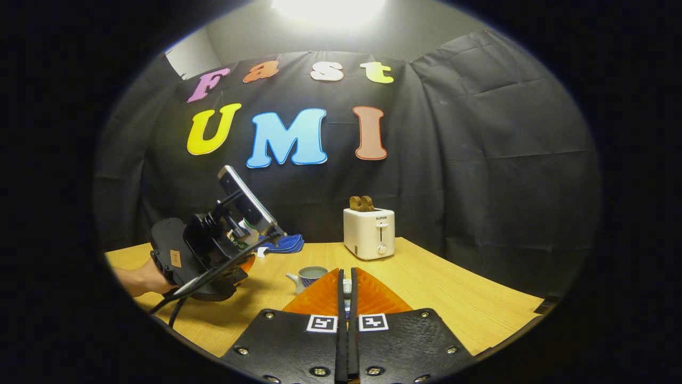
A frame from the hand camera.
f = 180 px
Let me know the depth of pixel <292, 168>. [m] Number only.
0.697
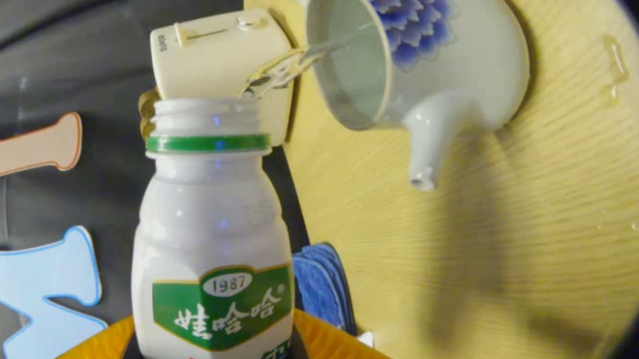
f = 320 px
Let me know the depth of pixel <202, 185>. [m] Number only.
0.080
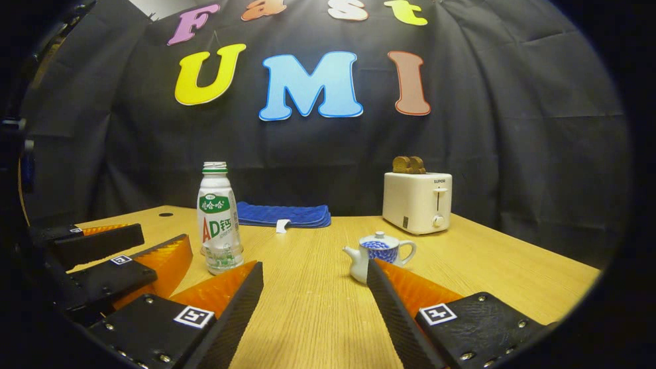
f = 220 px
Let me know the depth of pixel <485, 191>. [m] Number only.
0.602
